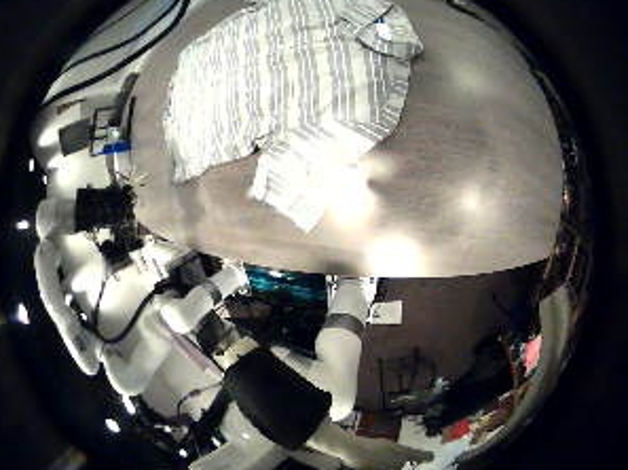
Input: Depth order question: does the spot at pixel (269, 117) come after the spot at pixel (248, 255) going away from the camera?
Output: no
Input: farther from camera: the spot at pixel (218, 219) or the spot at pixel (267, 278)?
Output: The spot at pixel (267, 278), I'd say.
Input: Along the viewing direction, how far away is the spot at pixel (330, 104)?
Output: The spot at pixel (330, 104) sits about 0.212 m away.
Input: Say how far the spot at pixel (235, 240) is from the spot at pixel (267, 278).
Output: It's about 0.201 m.
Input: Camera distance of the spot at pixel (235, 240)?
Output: Roughly 0.408 m from the viewpoint.
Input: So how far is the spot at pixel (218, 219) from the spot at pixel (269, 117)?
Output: ~0.301 m
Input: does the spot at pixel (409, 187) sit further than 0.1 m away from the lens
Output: yes
